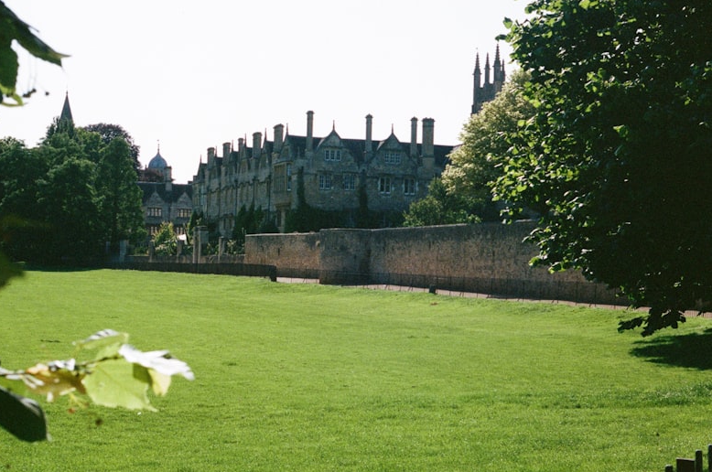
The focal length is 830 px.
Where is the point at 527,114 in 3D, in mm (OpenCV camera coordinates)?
(9900, -6997, 47915)

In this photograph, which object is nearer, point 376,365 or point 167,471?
point 167,471

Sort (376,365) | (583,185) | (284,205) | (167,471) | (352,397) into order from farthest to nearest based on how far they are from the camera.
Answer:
(284,205), (376,365), (352,397), (583,185), (167,471)

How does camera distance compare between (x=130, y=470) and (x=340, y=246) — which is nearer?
(x=130, y=470)

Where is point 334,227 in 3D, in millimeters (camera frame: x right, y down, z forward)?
(-1974, -801, 76437)

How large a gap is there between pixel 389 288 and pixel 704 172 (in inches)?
1493

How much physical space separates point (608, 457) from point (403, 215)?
65794 millimetres

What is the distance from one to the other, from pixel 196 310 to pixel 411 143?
47.0m

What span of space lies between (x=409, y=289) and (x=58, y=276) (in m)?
26.8

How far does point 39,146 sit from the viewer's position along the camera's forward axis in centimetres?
7310

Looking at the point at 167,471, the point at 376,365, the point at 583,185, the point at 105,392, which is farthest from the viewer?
the point at 376,365

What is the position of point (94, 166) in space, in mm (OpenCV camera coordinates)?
(-23734, -6279, 75561)

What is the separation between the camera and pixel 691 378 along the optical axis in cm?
1729

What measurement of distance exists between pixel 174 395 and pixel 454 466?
6556 mm

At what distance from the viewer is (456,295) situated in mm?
41578

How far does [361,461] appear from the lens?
10.1 meters

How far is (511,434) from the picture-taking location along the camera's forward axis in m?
11.8

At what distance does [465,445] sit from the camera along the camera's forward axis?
1101 centimetres

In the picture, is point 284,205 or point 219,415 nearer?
point 219,415

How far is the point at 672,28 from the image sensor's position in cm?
1089

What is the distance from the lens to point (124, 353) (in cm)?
112

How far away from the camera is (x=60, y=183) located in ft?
230

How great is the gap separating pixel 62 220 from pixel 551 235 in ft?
200
